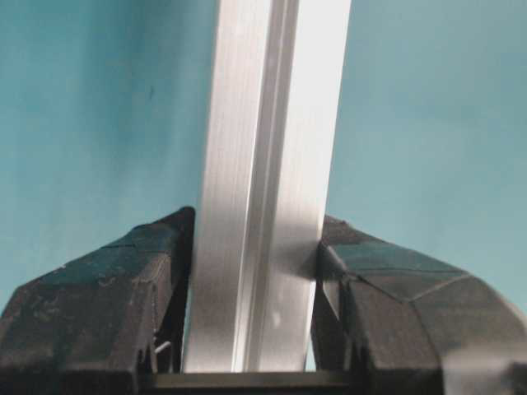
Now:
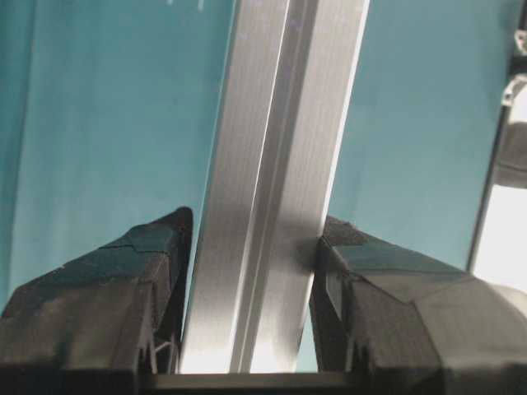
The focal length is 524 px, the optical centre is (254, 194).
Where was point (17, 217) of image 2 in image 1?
out of view
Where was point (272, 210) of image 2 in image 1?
moved
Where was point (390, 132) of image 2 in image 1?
[476, 147]
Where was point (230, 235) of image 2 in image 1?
moved
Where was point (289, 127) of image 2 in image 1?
moved
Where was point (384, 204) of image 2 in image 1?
[459, 256]
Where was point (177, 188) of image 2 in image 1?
[140, 219]
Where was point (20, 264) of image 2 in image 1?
out of view
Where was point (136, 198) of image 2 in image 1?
[71, 232]
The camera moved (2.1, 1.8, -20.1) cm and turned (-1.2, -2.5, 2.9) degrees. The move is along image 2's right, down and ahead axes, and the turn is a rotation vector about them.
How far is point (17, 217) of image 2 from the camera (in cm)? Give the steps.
In image 1: out of view, so can't triangulate
Estimated depth ≈ 52.3 cm
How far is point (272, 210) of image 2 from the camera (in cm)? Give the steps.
In image 1: it moved, so can't triangulate
Estimated depth ≈ 12.5 cm
